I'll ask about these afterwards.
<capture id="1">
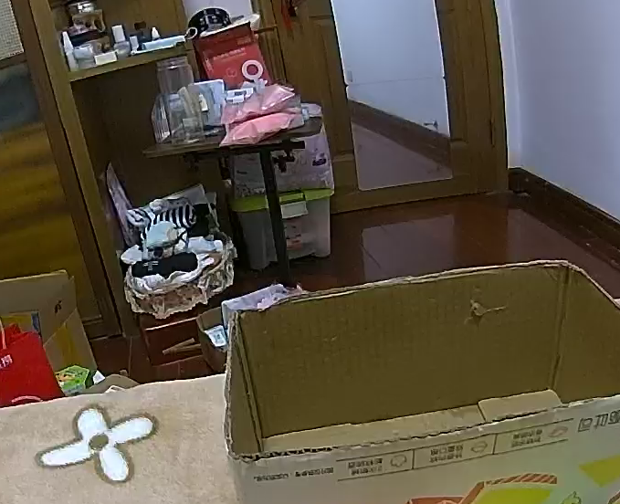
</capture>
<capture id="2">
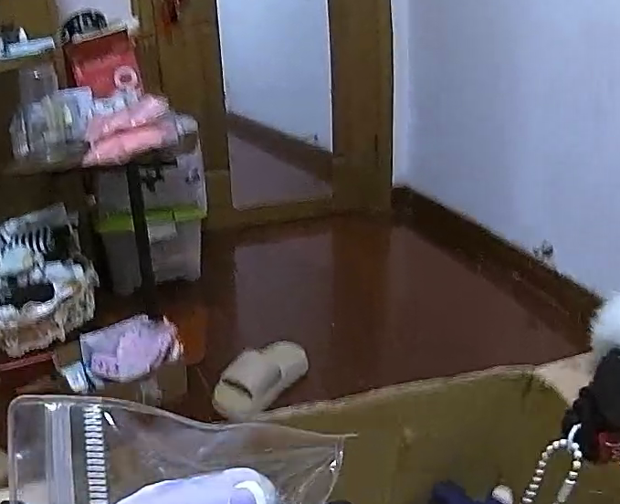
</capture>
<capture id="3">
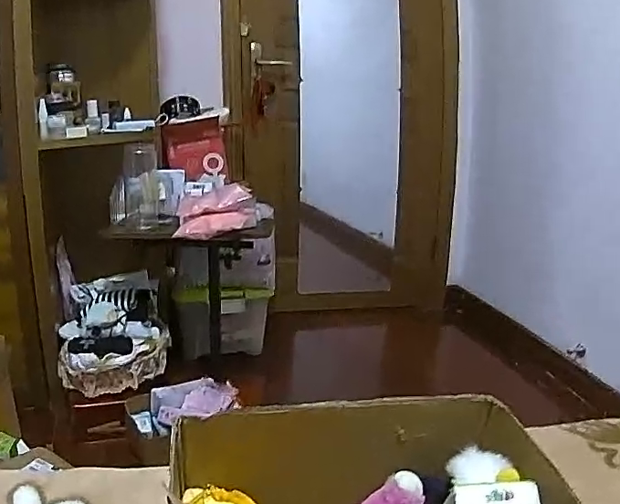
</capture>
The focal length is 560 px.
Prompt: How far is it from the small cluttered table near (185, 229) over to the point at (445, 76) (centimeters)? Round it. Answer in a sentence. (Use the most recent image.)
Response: It comes to 134 cm.

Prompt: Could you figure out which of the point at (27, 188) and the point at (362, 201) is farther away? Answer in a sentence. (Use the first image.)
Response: The point at (362, 201) is deeper.

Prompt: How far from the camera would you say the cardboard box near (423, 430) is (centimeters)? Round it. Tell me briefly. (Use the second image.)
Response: About 28 cm from the camera.

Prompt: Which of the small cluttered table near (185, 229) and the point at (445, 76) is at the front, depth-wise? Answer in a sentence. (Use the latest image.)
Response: That would be the small cluttered table near (185, 229).

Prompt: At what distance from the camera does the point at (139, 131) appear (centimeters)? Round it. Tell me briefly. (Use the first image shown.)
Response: Estimated at 138 cm.

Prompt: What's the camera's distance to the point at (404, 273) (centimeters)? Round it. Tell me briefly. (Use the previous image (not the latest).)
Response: About 170 cm.

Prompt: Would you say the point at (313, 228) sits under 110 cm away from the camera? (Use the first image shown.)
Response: No

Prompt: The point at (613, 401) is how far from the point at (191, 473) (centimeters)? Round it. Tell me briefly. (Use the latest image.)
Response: Roughly 144 cm in a straight line.

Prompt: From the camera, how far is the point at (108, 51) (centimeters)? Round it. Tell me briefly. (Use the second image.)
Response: Somewhere near 139 cm.

